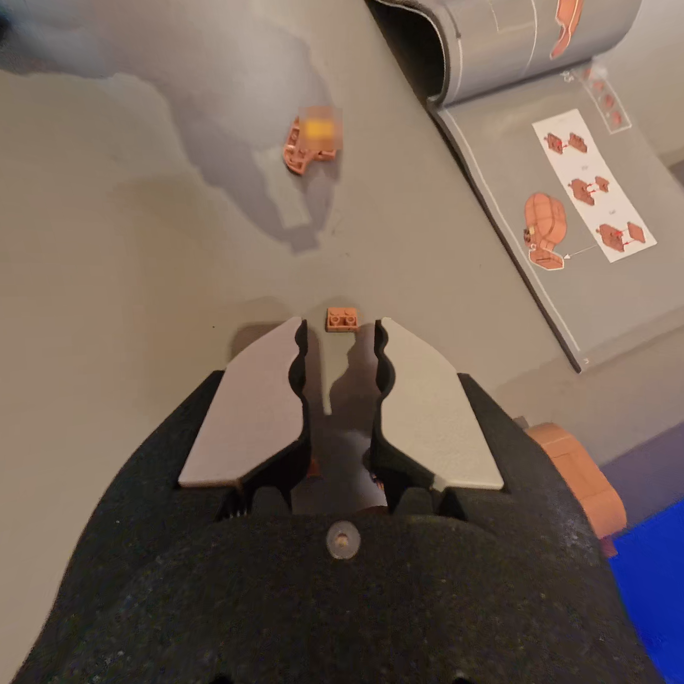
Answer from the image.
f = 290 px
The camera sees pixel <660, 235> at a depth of 0.18 metres.
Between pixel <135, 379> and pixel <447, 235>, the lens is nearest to pixel <135, 379>.
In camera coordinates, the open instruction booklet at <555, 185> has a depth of 0.18 metres.
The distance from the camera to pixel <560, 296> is 0.17 metres.
